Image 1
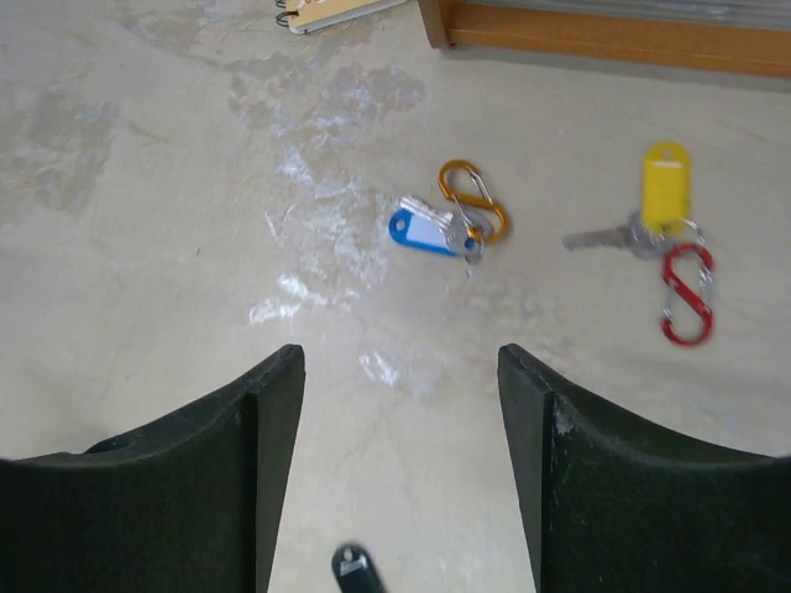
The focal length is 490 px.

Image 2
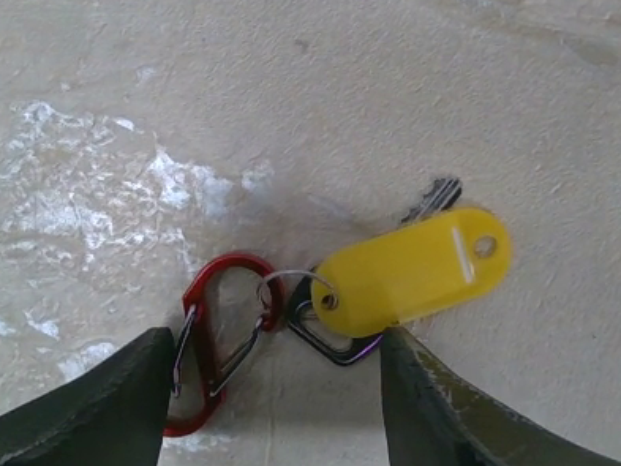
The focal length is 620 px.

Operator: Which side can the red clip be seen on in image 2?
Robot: left
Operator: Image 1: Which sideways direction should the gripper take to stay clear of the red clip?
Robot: left
